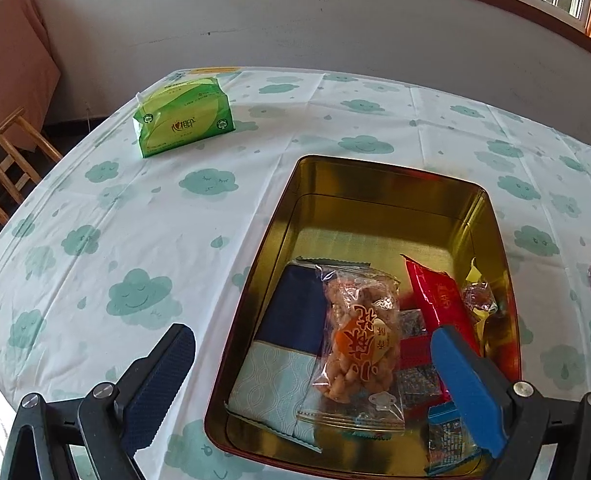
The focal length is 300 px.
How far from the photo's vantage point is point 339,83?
49.5cm

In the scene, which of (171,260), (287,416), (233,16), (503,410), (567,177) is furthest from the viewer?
(233,16)

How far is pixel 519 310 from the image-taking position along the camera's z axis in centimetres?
20.4

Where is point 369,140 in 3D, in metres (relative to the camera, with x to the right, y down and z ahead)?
(0.094, -0.130, 0.365)

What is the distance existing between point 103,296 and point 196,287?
0.316 feet

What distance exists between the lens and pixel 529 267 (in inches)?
9.07

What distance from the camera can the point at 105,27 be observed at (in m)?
1.105

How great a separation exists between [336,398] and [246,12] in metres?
1.367

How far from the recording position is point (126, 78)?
53.06 inches

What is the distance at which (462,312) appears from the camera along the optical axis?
186mm

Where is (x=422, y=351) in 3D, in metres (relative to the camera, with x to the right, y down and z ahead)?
(0.075, 0.067, 0.157)

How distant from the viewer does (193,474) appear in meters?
0.143

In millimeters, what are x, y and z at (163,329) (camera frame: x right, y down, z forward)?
(-105, 70, 213)

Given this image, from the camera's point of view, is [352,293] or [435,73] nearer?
[352,293]

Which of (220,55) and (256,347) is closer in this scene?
(256,347)

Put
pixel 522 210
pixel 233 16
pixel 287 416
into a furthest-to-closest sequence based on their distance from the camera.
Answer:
pixel 233 16 → pixel 522 210 → pixel 287 416

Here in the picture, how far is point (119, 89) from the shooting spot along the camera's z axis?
1.411 m

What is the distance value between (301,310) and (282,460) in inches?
3.88

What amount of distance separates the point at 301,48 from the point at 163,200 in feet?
3.528

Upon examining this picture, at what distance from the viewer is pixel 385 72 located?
103.6 cm

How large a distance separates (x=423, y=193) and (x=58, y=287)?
0.377 meters

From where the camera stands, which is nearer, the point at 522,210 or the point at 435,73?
the point at 522,210

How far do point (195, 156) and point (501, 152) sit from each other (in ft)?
1.426
